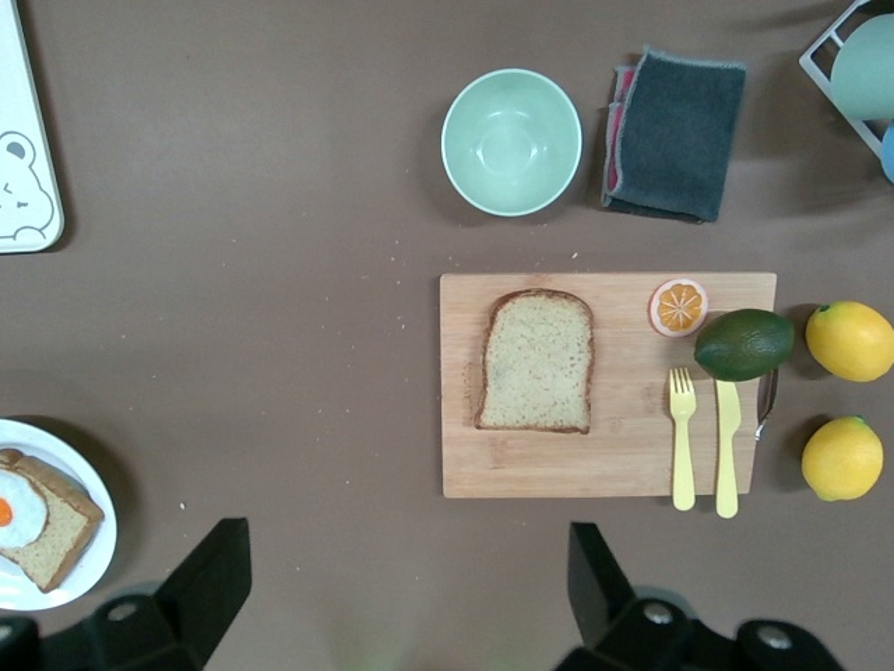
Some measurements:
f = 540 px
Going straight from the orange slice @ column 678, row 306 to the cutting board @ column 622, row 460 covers 17.0 cm.
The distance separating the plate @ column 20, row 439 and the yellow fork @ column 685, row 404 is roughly 68.2 cm.
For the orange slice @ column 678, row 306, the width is 5.6 cm.
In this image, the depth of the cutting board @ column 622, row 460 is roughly 56.8 cm.
